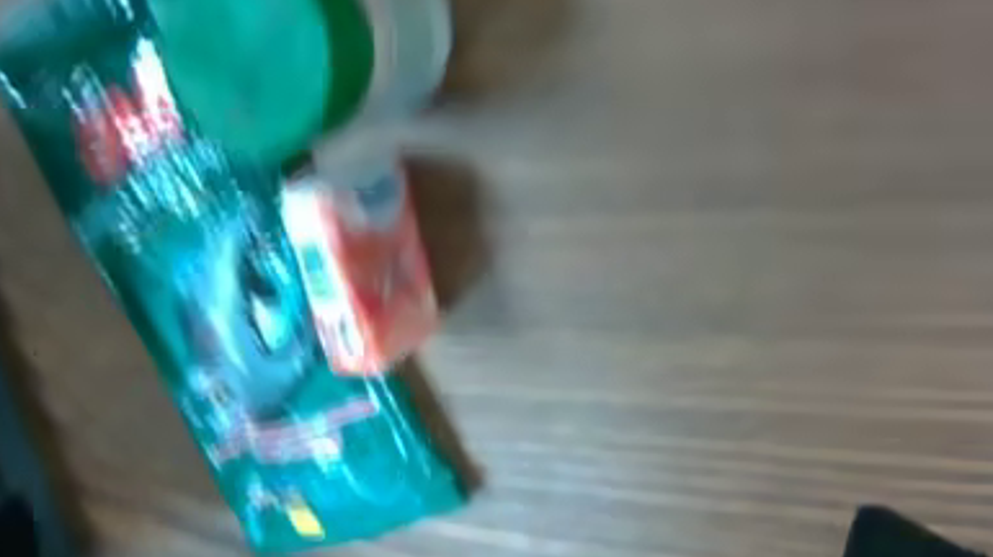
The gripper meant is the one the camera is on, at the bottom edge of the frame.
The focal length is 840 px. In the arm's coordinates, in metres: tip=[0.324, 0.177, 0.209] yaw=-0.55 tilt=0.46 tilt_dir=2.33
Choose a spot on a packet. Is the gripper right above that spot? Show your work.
Packet: at (328, 470)
Spot straight below the gripper: (721, 168)
Error right in the image: about -0.152 m
Error up in the image: about -0.153 m
Image right, in the arm's axes = (cos(yaw), sin(yaw)) = (cos(-0.55), sin(-0.55)) = (0.853, -0.523)
Image up, in the arm's axes = (-sin(yaw), cos(yaw)) = (0.523, 0.853)
Move = error right * image right + error up * image up = -0.152 * (0.853, -0.523) + (-0.153) * (0.523, 0.853) = (-0.210, -0.051) m
Goal = tip + move = (0.324, 0.177) + (-0.210, -0.051) = (0.114, 0.126) m
Distance to move = sqrt((-0.210)^2 + (-0.051)^2) = 0.216 m
Lined up (within 0.02 m)? 0.216 >= 0.02, so no
